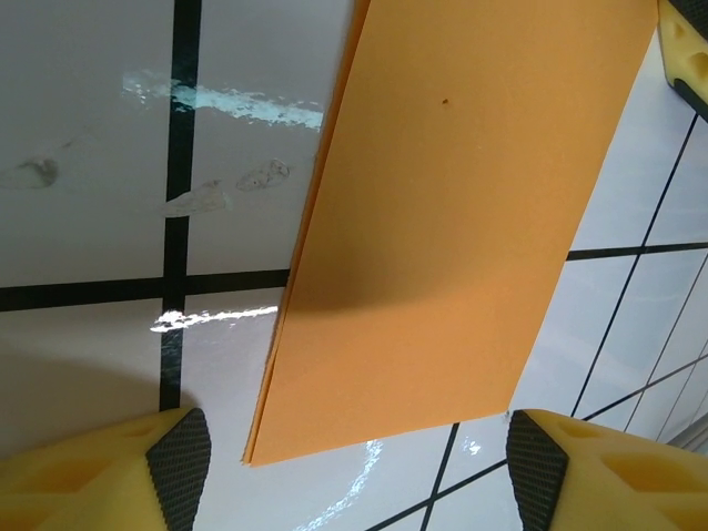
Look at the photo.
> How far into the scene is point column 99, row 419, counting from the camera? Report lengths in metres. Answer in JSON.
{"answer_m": 0.080}
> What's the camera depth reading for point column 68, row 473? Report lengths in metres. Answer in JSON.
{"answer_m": 0.069}
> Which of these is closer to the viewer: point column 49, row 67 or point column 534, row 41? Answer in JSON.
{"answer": "point column 49, row 67"}
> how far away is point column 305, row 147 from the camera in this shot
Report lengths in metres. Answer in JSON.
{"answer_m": 0.084}
